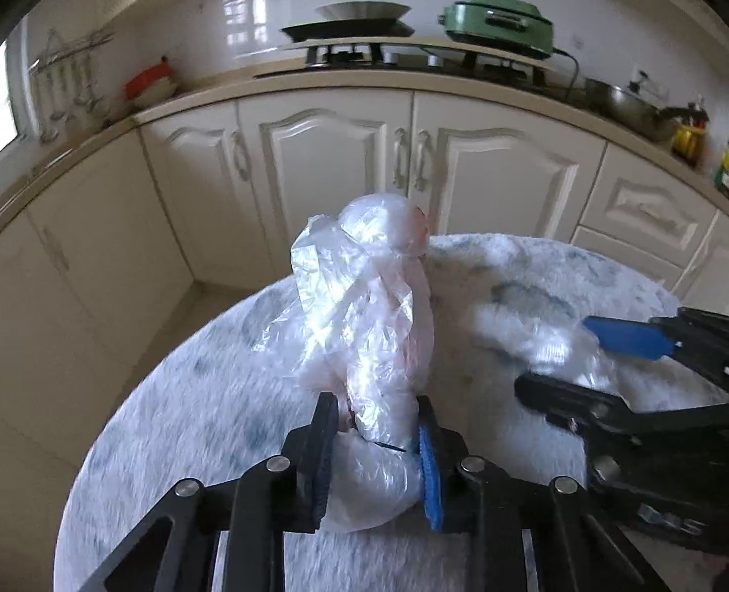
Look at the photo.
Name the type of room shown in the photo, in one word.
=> Kitchen
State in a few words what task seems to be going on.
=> Gripping a crumpled plastic bag
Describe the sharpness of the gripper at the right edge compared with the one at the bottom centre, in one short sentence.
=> The gripper at the right edge looks blurrier than the one at the bottom centre.
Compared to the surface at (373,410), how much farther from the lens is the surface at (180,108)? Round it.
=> 48 cm.
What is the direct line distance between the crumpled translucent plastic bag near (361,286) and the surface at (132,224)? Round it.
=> 82 cm.
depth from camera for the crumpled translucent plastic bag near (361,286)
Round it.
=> 11 cm.
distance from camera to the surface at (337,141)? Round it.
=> 63 cm.
